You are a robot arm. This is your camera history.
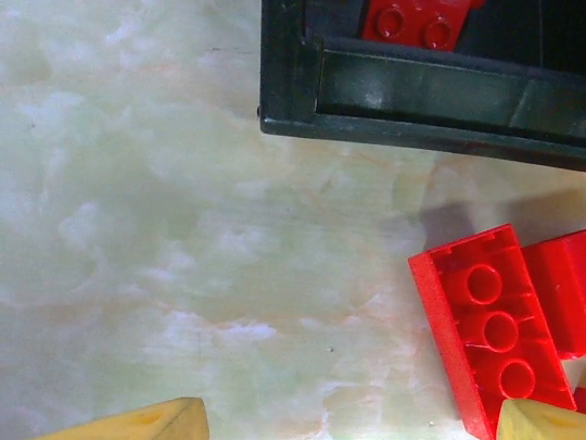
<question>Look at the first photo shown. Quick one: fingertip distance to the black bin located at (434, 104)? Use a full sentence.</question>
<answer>From the end effector fingertips to the black bin located at (434, 104) it is 3.3 inches.</answer>
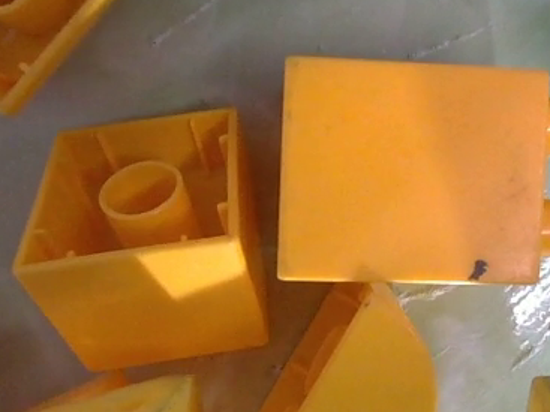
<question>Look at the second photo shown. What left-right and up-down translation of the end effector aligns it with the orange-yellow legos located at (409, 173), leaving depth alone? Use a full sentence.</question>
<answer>In the plane at right angles to the fingers, the tool must move to align with the orange-yellow legos located at (409, 173) by 0.3 inches right and 1.2 inches up.</answer>
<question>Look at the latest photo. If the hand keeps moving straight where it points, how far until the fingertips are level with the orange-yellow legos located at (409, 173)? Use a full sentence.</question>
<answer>In the gripper's forward direction, the gap from the tips to the orange-yellow legos located at (409, 173) measures 0.3 inches.</answer>
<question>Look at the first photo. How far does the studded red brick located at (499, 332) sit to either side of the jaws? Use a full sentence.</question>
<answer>The lateral move that lines the hand up with the studded red brick located at (499, 332) is 1.9 inches right.</answer>
